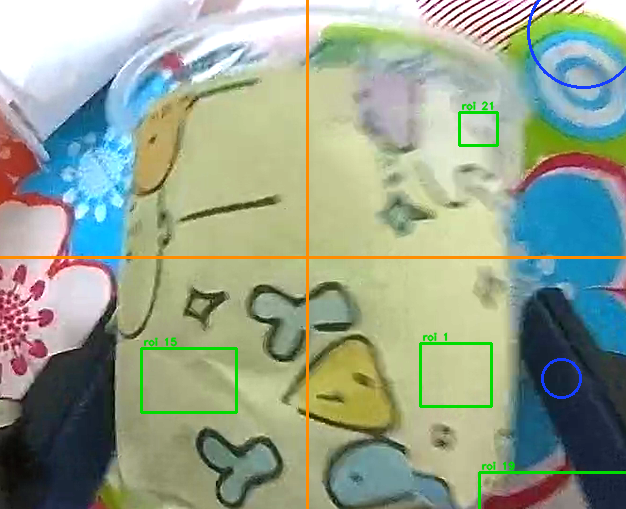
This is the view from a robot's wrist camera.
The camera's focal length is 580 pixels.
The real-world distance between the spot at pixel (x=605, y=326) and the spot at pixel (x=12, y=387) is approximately 14.8 cm.
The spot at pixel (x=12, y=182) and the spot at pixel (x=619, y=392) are 16.3 cm apart.
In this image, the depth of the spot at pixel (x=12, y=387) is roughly 13.7 cm.
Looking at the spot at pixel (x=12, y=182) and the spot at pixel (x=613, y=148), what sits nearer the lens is the spot at pixel (x=613, y=148).
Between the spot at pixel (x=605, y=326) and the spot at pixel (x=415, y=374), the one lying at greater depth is the spot at pixel (x=605, y=326).
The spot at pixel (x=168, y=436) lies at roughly 7.1 cm from the camera.
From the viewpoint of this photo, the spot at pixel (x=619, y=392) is 7.9 cm away.
